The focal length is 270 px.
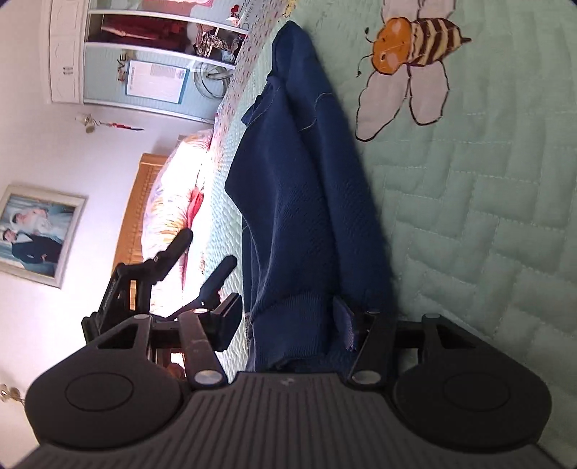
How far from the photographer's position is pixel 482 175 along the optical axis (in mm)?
89

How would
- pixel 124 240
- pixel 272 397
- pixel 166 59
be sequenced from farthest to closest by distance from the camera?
pixel 166 59, pixel 124 240, pixel 272 397

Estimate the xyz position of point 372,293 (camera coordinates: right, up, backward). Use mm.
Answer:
(43, -31, -136)

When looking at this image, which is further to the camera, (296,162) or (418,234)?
(296,162)

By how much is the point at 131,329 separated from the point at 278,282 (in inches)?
4.57

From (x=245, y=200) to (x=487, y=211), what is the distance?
0.27 meters

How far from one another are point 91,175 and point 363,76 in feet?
7.55

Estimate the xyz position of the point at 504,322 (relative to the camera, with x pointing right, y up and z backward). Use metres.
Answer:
(0.079, -0.032, -0.071)

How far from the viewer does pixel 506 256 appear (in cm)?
7.6

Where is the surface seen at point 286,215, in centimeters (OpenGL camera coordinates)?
(-0.3, 1.4, -19.1)

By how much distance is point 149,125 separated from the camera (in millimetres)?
2197

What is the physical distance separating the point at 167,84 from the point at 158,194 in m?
1.48

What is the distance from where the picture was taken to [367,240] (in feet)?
0.48

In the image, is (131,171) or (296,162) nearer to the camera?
(296,162)

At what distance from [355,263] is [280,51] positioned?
360mm

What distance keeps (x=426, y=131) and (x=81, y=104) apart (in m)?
3.17

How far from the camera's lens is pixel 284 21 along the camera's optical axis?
47.9cm

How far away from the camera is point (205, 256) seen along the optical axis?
91.1cm

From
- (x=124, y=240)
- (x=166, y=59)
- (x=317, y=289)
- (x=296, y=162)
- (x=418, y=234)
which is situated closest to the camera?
(x=418, y=234)

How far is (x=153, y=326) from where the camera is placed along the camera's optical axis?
0.08 metres

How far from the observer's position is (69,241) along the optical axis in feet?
4.67

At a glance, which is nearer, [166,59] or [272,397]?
[272,397]

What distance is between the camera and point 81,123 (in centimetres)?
183.9
